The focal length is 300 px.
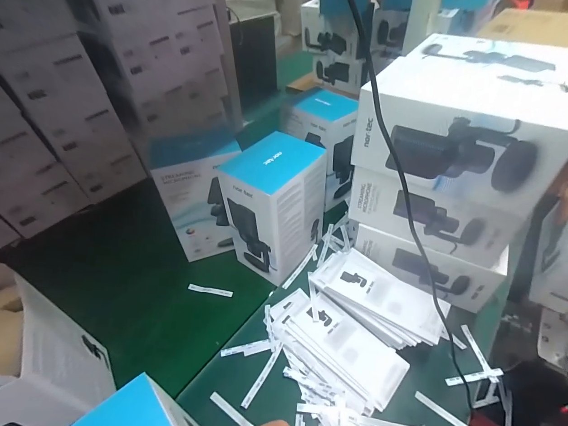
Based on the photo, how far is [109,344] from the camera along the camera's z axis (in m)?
0.543

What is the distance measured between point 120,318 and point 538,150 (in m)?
0.681

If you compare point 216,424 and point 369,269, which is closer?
point 216,424

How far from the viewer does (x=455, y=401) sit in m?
0.418

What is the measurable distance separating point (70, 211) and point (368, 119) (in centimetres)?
67.6

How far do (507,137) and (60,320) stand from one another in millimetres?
571

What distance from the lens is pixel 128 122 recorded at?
71.0 centimetres

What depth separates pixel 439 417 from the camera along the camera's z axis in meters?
0.403

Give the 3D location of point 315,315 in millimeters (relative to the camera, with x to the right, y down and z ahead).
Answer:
(54, 173, 504)

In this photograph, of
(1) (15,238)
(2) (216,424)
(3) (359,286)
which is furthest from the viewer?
(1) (15,238)

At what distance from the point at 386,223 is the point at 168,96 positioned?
593 millimetres

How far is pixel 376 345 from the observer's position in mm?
463

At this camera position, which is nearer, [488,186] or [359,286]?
[488,186]

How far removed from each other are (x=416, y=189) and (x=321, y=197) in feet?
0.581

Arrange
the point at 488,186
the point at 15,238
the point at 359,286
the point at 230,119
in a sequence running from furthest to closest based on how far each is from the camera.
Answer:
the point at 230,119, the point at 15,238, the point at 359,286, the point at 488,186

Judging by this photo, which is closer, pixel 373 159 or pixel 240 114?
pixel 373 159

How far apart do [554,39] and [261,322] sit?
3.728ft

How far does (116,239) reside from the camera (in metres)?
0.636

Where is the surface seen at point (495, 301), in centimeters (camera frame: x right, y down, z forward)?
(37.8, 15.8, 52.5)

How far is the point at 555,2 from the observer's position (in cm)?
130.1

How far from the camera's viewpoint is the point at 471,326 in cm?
50.0

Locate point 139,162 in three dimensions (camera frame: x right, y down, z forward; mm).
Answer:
(-357, -124, 756)

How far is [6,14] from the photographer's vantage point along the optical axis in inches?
19.51
